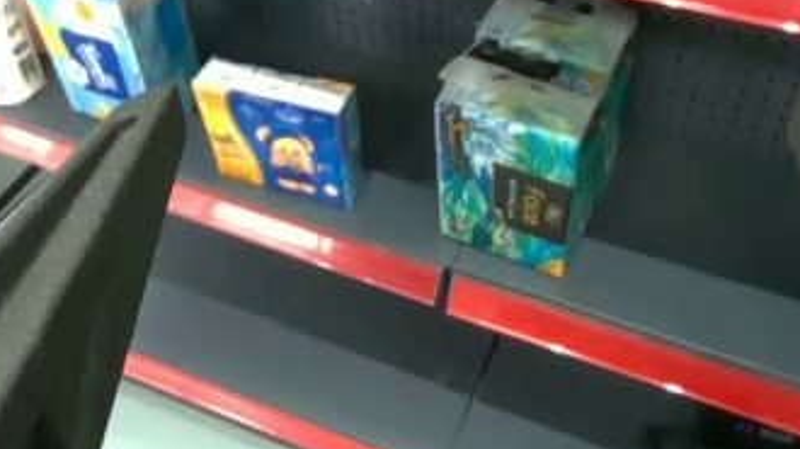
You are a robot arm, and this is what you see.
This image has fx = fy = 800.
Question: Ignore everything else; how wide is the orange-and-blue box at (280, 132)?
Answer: About 15.8 cm, judging by the image.

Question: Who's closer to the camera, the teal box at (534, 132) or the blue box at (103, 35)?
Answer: The teal box, I think.

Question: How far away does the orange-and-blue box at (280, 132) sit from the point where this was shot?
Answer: I'd say 75.4 cm.

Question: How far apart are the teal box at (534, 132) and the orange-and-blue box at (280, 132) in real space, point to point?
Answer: I'd say 25.2 cm.

